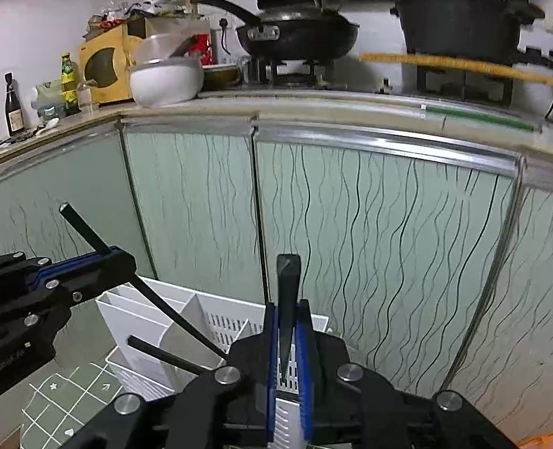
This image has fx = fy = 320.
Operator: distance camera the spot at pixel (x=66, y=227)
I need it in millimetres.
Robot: Its depth is about 707 millimetres.
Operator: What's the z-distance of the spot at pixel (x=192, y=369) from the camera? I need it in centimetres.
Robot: It's about 22.2 centimetres away.
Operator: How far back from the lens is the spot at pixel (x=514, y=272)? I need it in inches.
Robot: Roughly 15.2 inches from the viewpoint.
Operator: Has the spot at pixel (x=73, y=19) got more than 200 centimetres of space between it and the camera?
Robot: No.
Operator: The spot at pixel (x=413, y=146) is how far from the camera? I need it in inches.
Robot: About 16.7 inches from the camera.
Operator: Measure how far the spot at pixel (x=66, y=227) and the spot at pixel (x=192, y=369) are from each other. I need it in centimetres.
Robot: My estimate is 69.2 centimetres.
